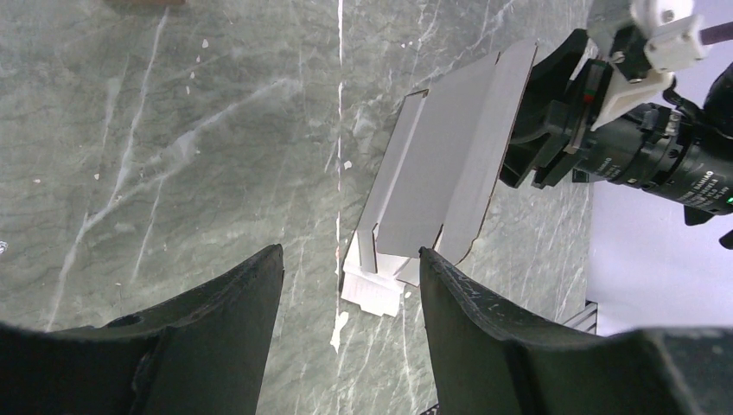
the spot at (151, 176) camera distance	205 mm
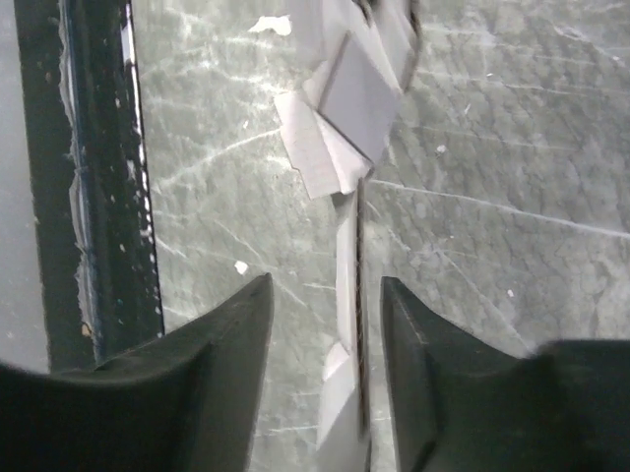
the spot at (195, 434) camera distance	76 mm
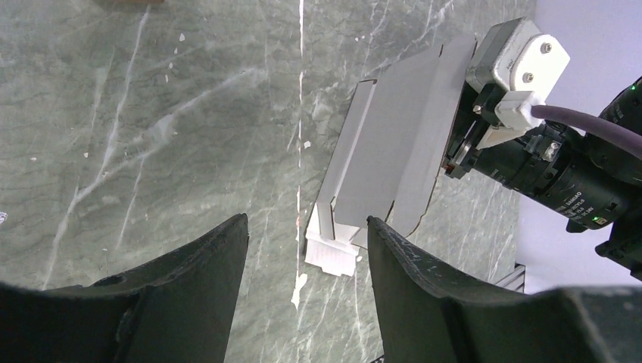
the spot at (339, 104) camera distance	316 mm
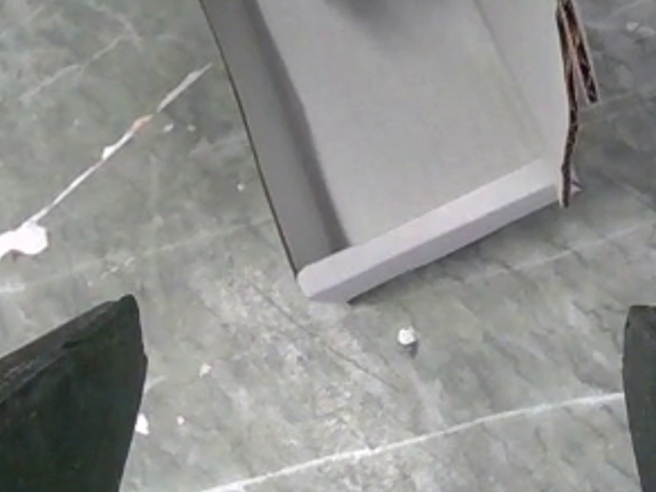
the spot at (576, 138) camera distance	269 mm
